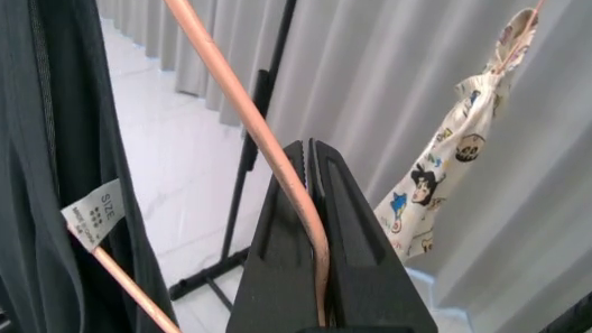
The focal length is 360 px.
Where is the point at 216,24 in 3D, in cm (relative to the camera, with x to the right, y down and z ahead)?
(-38.6, -69.6, 172.4)

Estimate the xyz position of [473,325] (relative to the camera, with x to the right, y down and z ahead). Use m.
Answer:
(0.623, 0.559, 1.297)

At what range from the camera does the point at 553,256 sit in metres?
1.061

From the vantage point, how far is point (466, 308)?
1.327 meters

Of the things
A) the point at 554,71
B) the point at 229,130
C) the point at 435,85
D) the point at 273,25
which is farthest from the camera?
the point at 229,130

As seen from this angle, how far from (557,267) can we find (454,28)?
2.470 ft

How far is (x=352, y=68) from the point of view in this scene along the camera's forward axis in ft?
4.635

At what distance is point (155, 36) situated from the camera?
215.1 cm

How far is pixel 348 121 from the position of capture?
148.5cm

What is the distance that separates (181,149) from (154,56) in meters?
0.932

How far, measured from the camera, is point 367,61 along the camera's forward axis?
1.343 m

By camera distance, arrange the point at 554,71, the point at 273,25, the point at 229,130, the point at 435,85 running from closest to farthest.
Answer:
the point at 554,71 < the point at 435,85 < the point at 273,25 < the point at 229,130

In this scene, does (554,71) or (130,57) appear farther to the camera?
(130,57)

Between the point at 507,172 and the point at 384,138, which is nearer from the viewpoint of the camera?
the point at 507,172

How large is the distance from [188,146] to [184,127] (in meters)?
0.154

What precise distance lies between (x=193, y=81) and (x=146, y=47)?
0.551 meters

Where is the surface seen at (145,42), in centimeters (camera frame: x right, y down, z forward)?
(-96.9, -80.2, 224.3)

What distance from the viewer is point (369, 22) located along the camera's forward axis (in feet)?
4.253

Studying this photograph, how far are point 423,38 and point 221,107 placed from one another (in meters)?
1.044

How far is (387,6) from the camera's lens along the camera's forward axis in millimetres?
1231

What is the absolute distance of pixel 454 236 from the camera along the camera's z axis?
4.256 feet

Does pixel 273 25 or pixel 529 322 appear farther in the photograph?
pixel 273 25

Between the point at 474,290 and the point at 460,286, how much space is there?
0.173 feet
